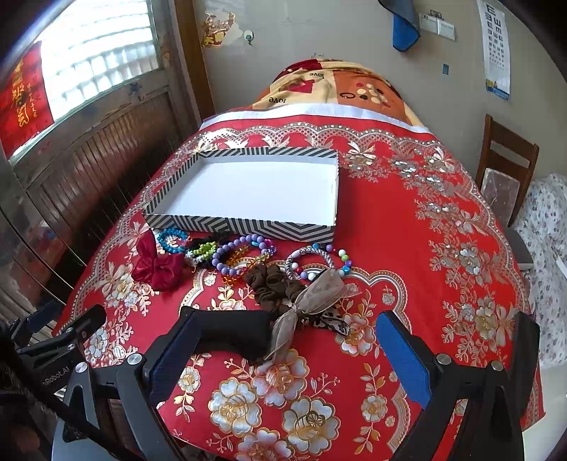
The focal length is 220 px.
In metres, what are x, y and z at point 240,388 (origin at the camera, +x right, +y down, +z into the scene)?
(-0.046, 0.140, 0.191)

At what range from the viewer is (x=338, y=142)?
482 millimetres

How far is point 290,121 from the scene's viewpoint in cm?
51.5

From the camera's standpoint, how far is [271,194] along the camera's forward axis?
374 mm

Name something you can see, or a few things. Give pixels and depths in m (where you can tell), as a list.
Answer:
- glowing frosted glass-block window [106, 57]
- orange blanket [337, 89]: 0.566 m
- eye chart [496, 46]

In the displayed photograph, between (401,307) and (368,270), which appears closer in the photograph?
(401,307)

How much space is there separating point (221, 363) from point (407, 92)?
40.35 inches

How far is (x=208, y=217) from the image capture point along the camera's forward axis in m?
0.30

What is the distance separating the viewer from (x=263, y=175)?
41.8 centimetres

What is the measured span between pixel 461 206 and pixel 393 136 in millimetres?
262

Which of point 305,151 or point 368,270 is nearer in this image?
point 368,270

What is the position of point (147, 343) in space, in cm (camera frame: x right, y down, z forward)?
(-17.8, 11.8, 22.4)

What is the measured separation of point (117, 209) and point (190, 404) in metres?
0.59

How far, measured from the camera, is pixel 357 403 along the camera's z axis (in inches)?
6.70

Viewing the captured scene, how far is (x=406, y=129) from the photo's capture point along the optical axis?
47.9 centimetres

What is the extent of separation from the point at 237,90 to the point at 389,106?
635 millimetres

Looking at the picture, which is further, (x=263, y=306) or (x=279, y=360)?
(x=263, y=306)

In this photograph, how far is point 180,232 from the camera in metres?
0.33
